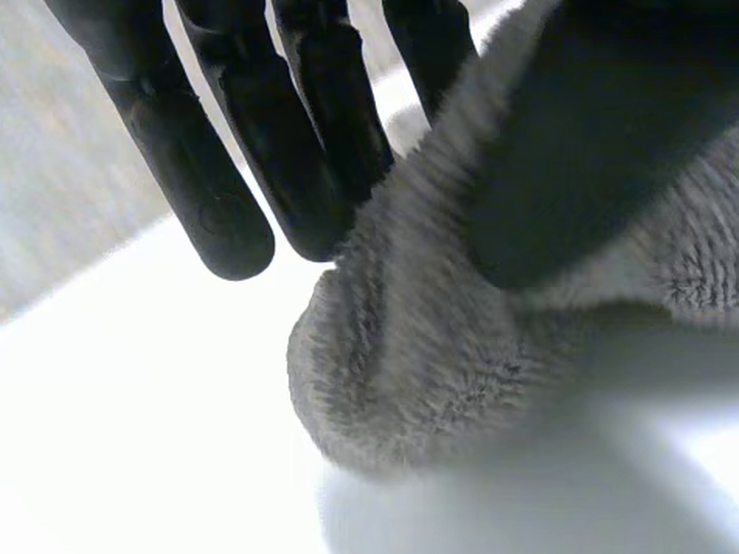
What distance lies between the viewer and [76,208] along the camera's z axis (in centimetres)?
64.4

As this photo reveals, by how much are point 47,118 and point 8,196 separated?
0.087 meters

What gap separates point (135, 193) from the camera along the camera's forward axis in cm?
65.6

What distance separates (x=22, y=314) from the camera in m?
0.651

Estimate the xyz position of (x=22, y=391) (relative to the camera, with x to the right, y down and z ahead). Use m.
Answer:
(-0.263, 0.087, 0.476)

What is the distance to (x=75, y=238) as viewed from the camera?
65.3cm

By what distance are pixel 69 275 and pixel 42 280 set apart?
0.026 metres

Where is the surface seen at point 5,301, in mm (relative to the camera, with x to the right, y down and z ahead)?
(-379, 26, 653)

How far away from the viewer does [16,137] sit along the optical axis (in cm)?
60.7

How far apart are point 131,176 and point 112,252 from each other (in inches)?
3.35

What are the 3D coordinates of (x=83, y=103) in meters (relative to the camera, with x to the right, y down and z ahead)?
(-0.283, -0.173, 0.613)

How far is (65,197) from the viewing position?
63.7 cm

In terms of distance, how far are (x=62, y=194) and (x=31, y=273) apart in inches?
3.59

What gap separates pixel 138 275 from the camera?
560mm

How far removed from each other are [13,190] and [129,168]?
0.111 m

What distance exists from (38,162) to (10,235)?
81mm

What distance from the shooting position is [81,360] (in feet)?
1.547

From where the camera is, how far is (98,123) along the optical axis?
624 mm
